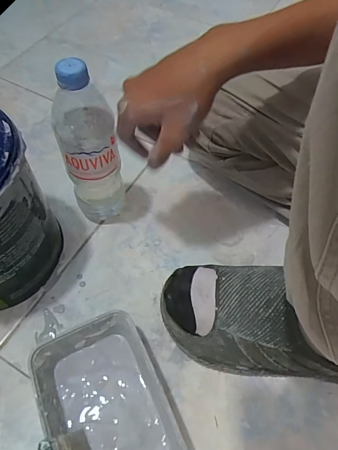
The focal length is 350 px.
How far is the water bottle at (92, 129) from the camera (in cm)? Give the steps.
Endpoints: (62, 58), (114, 215)
Real span: about 20.2 cm
Span in the image = sqrt((114 - 62)^2 + (215 - 58)^2) = 165 px
Distance = focal length * real span / span in the image = 350 * 20.2 / 165 = 42.8 cm
